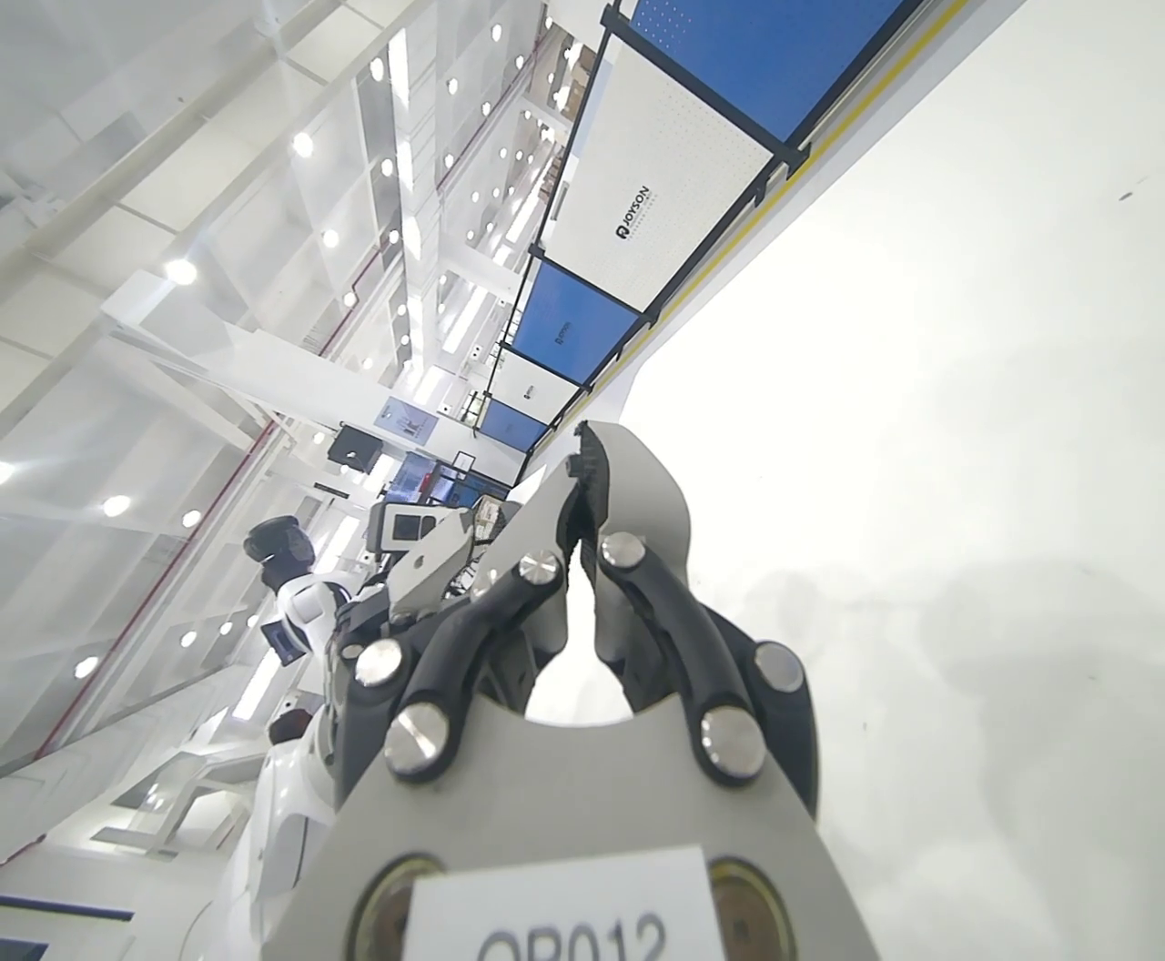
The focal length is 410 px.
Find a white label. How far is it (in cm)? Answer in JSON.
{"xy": [644, 905], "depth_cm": 4.4}
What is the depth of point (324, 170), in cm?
442.4
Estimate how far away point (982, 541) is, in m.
0.160
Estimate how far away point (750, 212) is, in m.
2.261
